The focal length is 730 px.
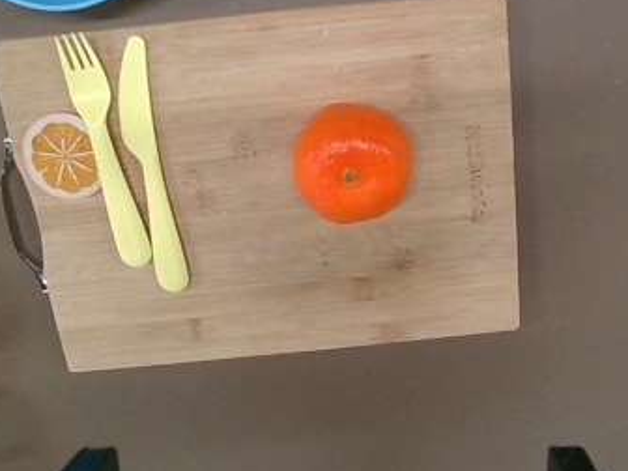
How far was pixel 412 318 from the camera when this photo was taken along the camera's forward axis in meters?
0.52

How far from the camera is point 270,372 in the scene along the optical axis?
55.3 centimetres

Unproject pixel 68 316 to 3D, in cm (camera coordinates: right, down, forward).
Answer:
(-17.1, 5.6, 52.9)

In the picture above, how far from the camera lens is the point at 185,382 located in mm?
559

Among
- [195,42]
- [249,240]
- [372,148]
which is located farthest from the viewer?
[249,240]

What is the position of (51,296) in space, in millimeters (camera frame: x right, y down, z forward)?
(-181, 41, 525)

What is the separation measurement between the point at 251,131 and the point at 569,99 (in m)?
0.21

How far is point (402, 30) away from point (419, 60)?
0.02m

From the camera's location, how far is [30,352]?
55.6 cm

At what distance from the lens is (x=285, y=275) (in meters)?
0.51

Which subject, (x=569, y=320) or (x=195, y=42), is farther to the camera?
(x=569, y=320)

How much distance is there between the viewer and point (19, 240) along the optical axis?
0.52 metres

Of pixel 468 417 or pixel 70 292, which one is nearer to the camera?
pixel 70 292

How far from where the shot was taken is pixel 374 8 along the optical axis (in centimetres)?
44.6

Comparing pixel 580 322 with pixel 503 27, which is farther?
pixel 580 322

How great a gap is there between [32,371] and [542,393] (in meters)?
0.38

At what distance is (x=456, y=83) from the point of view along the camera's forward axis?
459 mm

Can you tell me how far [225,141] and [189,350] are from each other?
0.16 meters

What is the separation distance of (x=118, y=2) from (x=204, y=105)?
8.5 cm

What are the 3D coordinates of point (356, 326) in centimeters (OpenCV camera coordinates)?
(3.1, 6.4, 52.2)

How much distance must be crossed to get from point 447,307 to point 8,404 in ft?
1.10

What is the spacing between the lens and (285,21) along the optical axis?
452 mm

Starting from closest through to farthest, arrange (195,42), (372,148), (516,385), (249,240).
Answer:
1. (372,148)
2. (195,42)
3. (249,240)
4. (516,385)
